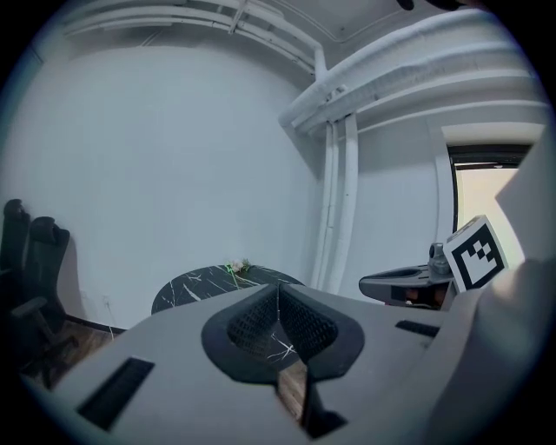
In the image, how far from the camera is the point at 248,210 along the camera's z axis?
1.055 metres

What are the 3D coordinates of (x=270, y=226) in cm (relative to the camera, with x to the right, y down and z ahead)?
(-7.0, 4.3, 116.9)

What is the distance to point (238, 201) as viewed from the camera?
39.52 inches

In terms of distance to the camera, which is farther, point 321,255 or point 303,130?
point 303,130

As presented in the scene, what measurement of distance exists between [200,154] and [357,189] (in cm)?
129.6

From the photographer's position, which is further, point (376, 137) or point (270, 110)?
point (270, 110)

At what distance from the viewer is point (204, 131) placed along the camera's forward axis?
80.5cm

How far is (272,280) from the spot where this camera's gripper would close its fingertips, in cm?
81.4

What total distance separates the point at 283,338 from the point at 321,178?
1437 mm

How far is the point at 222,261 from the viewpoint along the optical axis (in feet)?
3.188

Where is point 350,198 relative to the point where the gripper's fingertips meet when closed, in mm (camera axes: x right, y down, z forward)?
(502, -217, 746)

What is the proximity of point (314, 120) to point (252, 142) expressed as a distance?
0.624m

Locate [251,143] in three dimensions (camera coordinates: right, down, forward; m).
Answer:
(-0.228, -0.661, 1.007)

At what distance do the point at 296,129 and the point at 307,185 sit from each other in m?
0.628

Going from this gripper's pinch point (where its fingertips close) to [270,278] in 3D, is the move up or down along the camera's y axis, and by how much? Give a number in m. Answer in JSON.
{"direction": "down", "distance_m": 0.341}

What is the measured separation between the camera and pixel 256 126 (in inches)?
39.87

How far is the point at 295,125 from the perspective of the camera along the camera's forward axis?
47.62 inches

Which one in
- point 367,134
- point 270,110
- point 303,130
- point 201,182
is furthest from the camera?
point 303,130

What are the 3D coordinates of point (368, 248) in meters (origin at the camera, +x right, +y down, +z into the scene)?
(0.724, 0.213, 0.924)

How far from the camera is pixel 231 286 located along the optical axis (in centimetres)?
70.0

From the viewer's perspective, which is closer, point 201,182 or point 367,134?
point 201,182

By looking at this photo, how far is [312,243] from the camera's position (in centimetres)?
139.3

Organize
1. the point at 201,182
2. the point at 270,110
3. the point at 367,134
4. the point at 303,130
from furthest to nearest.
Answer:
the point at 303,130
the point at 270,110
the point at 367,134
the point at 201,182

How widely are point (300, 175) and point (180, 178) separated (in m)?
1.065

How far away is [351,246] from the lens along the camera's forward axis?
1043mm

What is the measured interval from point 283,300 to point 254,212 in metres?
1.013

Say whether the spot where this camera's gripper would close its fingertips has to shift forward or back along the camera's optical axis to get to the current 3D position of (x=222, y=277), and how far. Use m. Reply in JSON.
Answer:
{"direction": "forward", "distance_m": 0.671}
